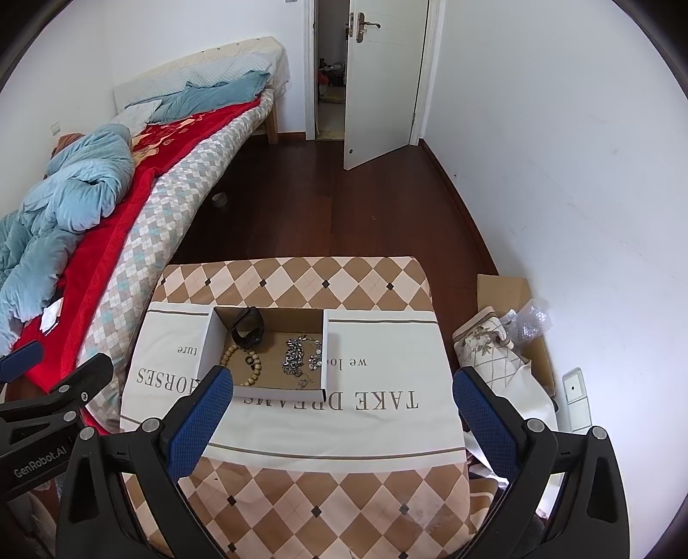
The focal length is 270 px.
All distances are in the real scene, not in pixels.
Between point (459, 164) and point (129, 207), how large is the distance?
5.296 feet

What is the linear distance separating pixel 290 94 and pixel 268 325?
198.8cm

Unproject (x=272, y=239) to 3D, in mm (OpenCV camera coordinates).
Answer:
(-331, -248, 1212)

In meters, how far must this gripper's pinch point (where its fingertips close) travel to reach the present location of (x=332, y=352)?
0.295

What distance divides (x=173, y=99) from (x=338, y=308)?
81.42 inches

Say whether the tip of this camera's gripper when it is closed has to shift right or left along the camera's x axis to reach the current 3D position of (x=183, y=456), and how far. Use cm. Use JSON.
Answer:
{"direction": "left", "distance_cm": 5.4}

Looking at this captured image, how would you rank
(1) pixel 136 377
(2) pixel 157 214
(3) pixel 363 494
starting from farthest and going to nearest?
(2) pixel 157 214, (1) pixel 136 377, (3) pixel 363 494

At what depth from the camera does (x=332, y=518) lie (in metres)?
0.264

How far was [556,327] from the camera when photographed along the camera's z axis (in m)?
0.646

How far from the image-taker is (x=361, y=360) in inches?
16.22

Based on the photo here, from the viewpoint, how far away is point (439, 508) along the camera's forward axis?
0.877 feet

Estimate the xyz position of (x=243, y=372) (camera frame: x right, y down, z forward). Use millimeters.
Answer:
(-157, 127, 389)

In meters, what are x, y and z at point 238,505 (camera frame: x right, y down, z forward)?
(-0.147, 0.302, 0.263)

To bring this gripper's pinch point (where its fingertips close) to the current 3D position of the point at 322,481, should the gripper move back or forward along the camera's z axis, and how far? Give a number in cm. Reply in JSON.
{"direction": "forward", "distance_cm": 16.9}

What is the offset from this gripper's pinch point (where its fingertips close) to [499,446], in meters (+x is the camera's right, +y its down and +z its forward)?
(0.052, 0.016, -0.063)

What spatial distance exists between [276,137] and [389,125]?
0.913 metres

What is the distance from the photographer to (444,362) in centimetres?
41.1

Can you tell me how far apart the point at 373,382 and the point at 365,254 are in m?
0.841

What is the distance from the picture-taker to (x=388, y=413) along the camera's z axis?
0.361 m

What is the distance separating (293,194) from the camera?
1.438 meters

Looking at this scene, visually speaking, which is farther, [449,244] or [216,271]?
[449,244]

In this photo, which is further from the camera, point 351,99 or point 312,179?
point 312,179

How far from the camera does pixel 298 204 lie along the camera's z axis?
1376 millimetres

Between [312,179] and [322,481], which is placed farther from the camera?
[312,179]

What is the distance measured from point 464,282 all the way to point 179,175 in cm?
122.9

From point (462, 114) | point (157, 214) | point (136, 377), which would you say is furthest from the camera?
point (462, 114)

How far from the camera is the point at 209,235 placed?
4.023 ft
